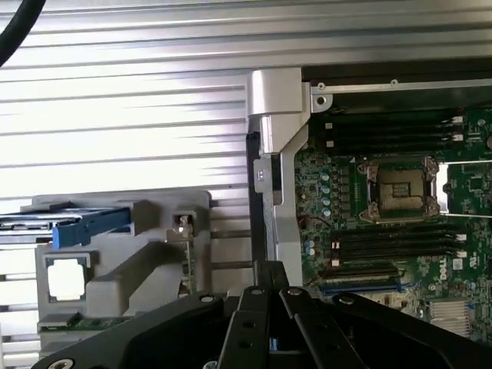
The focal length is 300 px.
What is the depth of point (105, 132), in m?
0.37
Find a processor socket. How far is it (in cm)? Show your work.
Location: (402, 191)
Opposite edges: (367, 191), (436, 189)
Size in pixels = sqrt((436 - 367)**2 + (191 - 189)**2) = 69 px
Physical size ~ 8.1 cm
Distance from the camera = focal length * physical size / size in pixels = 300 * 8.1 / 69 = 35.2 cm
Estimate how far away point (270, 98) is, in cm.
20.1
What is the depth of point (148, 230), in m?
0.37
